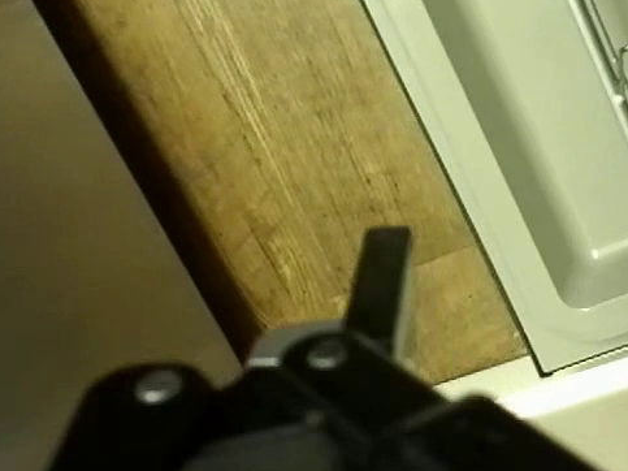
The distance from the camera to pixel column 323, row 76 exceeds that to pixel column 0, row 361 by 13.9 centimetres.
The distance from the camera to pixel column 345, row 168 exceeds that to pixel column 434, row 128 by 22.1 centimetres.
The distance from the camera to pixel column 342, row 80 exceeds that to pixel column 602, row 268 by 17.3 centimetres.
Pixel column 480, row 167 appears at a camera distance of 60.2 centimetres.
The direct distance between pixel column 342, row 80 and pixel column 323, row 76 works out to 1.7 centimetres.
